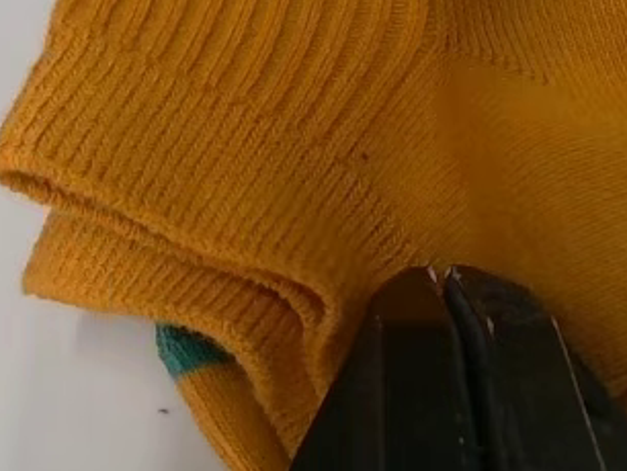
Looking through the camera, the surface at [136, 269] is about 0.088 m away.
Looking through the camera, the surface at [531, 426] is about 0.064 m away.
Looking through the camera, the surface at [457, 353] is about 0.074 m away.
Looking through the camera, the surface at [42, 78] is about 0.087 m away.
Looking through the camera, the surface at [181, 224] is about 0.084 m away.
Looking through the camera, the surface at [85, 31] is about 0.090 m away.
